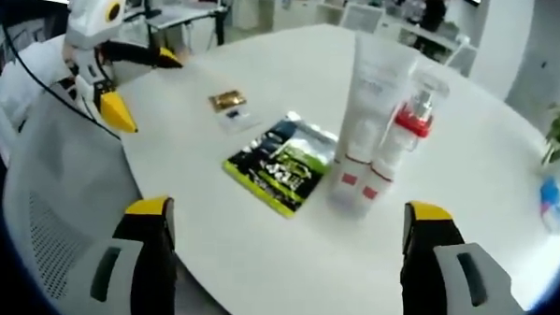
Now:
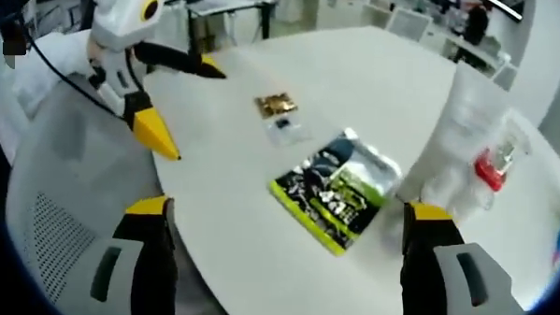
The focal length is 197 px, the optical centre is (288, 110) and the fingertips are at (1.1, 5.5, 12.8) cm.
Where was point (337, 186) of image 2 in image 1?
[282, 159]
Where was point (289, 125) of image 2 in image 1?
[239, 115]
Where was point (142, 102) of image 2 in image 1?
[107, 87]
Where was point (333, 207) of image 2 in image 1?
[279, 177]
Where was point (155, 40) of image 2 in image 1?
[119, 39]
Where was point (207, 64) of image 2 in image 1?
[164, 56]
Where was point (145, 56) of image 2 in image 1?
[111, 54]
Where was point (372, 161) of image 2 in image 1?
[314, 136]
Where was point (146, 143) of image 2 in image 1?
[111, 121]
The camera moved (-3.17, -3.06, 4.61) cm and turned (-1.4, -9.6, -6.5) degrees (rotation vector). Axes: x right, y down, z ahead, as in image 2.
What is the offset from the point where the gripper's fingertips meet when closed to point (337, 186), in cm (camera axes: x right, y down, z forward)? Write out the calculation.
In image 1: (282, 159)
Lens distortion: too large to triangulate
Depth ≈ 22.8 cm
Right of the camera ≈ 6.0 cm
Down from the camera ≈ 9.5 cm
From the fingertips = (right, down, depth) - fingertips = (6.0, 9.5, 22.8) - (1.1, 5.5, 12.8) = (4.9, 4.0, 10.0) cm
Between the fingers? no
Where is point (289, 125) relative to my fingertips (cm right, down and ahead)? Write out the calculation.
In image 1: (239, 115)
Lens distortion: small
Corrected for the turn = (239, 115) rotated by (1.4, 9.6, 6.5) degrees = (273, 107)
Disparity in y = 107 - 125 = -18 px
Pixels from centre = 107 - 110 = -3 px
Depth = (focal length · move down - pixels from centre · move ahead) / disparity = (197 · (-3.06) - (-3) · 4.61) / (-18) = (-602.82 - (-13.83)) / (-18) = -588.99 / (-18) = 32.7 cm
Right of the camera = (x - centre x) · depth / focal length = (289 - 288) · 32.7 / 197 = 0.2 cm
Down from the camera = (y - centre y) · depth / focal length = (125 - 110) · 32.7 / 197 = 2.5 cm
From the fingertips = (right, down, depth) - fingertips = (0.2, 2.5, 32.7) - (1.1, 5.5, 12.8) = (-0.9, -3.0, 19.9) cm
Between the fingers? no
